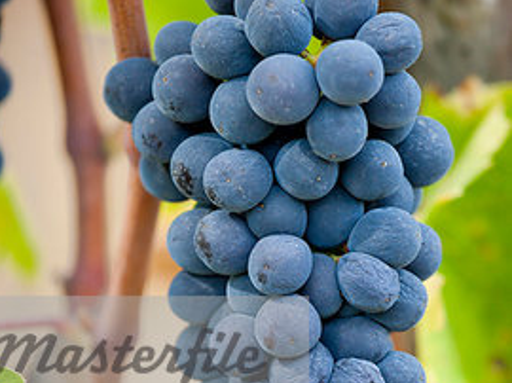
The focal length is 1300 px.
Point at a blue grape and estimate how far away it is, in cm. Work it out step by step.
Pixel: (283, 90)
Edges: (262, 59), (306, 118)
Size in the image = sqrt((306 - 262)**2 + (118 - 59)**2) = 74 px
Real size ~ 1.5 cm
Distance = focal length * real size / size in the image = 1300 * 1.5 / 74 = 26.4 cm
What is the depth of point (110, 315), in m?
0.381
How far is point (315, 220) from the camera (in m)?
0.281
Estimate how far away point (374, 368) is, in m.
0.273
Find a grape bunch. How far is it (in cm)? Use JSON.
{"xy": [292, 289], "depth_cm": 26.9}
